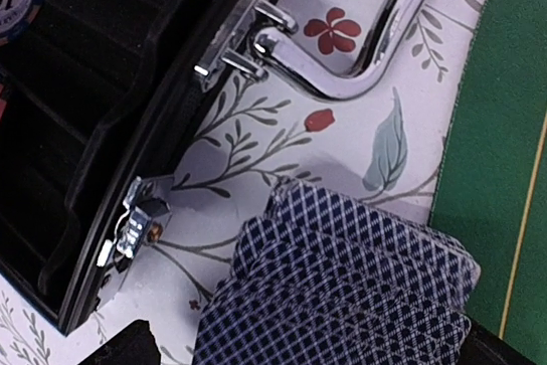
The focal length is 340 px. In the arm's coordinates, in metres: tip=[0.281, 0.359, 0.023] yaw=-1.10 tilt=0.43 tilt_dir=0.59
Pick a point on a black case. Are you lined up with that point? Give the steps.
Black case: pixel (98, 32)
Spot straight below the gripper: (299, 341)
Error right in the picture ≈ -0.065 m
Error up in the picture ≈ 0.098 m
Picture right, in the arm's axes = (cos(yaw), sin(yaw)) = (cos(-1.10), sin(-1.10)) = (0.454, -0.891)
Picture up, in the arm's axes = (-sin(yaw), cos(yaw)) = (0.891, 0.454)
Move = error right × picture right + error up × picture up = -0.065 × (0.454, -0.891) + 0.098 × (0.891, 0.454) = (0.058, 0.102) m
New position = tip + move = (0.281, 0.359) + (0.058, 0.102) = (0.339, 0.461) m
Length of the move = √(0.058² + 0.102²) = 0.117 m
Lined up (within 0.02 m)? 0.117 ≥ 0.02, so no
